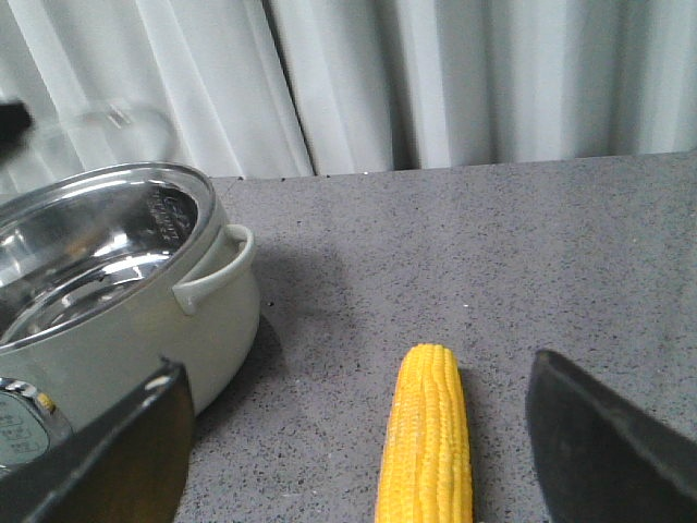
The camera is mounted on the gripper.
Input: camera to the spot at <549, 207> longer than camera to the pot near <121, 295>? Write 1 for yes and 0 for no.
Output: 1
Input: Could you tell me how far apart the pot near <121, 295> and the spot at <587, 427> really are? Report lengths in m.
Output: Roughly 0.296 m.
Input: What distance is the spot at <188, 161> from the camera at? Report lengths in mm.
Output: Roughly 769 mm.
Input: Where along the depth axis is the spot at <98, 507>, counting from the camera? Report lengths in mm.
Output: Roughly 70 mm.
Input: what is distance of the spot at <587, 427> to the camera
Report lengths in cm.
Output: Roughly 8.4 cm.
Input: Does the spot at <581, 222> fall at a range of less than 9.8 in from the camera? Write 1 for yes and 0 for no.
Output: 0
